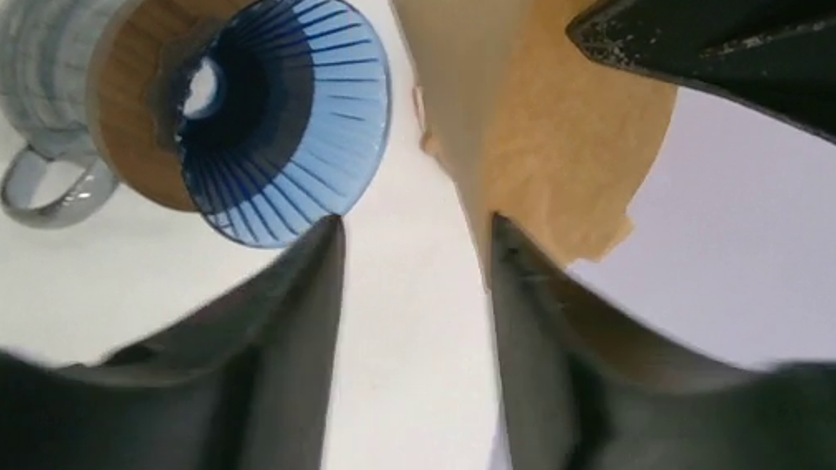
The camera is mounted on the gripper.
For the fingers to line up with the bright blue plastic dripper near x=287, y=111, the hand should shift 6 cm left.
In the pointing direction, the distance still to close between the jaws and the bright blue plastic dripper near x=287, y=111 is 11 cm.
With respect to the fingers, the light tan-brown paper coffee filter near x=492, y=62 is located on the right.
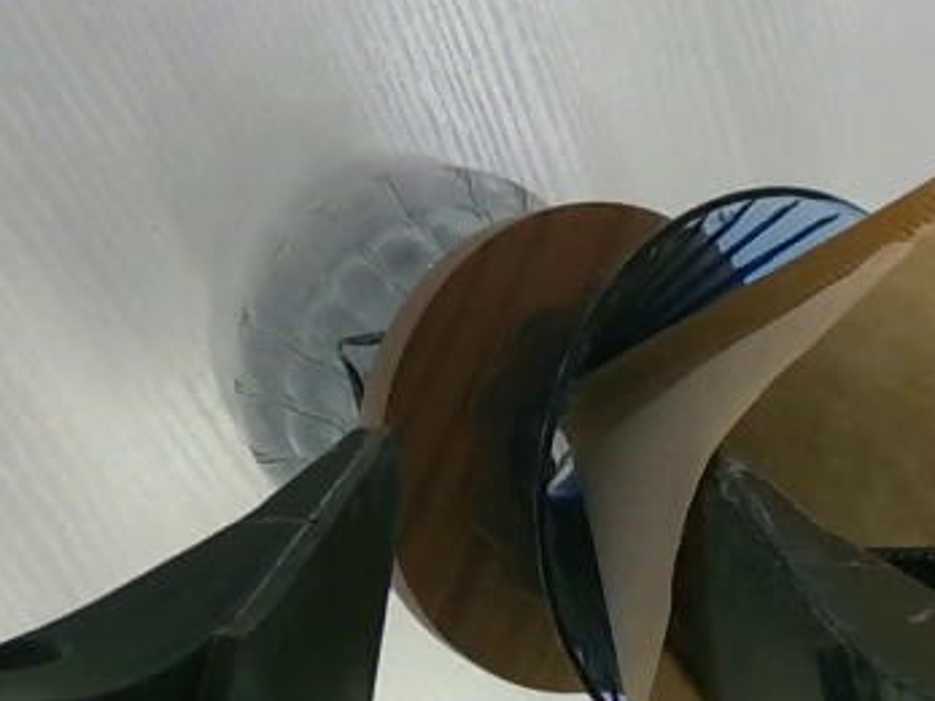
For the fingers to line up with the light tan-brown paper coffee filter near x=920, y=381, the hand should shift 6 cm right.
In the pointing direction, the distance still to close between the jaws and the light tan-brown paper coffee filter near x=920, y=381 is 2 cm.
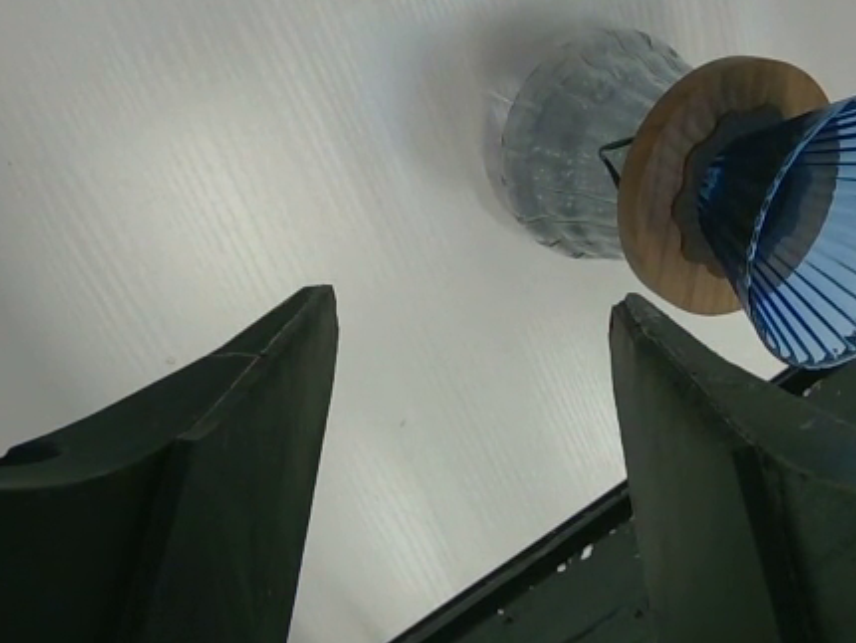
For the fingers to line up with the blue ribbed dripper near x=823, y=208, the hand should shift 14 cm right.
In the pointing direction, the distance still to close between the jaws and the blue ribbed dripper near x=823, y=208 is 12 cm.
